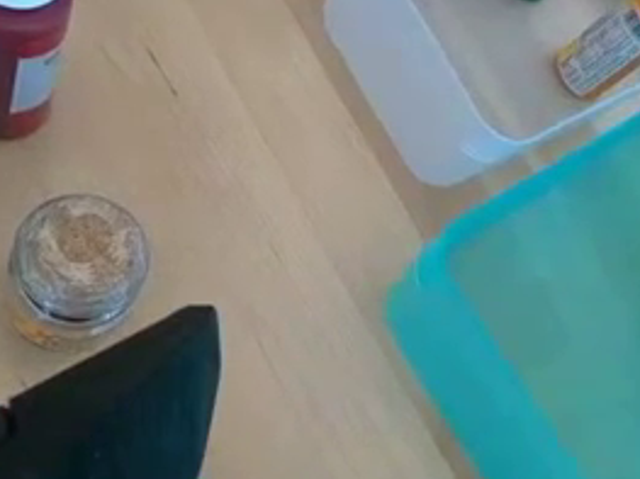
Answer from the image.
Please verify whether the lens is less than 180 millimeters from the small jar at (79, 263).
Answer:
No
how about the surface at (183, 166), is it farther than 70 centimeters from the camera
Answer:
No
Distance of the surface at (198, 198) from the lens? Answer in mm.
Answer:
328
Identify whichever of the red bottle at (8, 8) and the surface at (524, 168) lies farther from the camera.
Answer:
surface at (524, 168)
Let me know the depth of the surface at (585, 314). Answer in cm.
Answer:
39
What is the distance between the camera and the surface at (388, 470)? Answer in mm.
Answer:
319
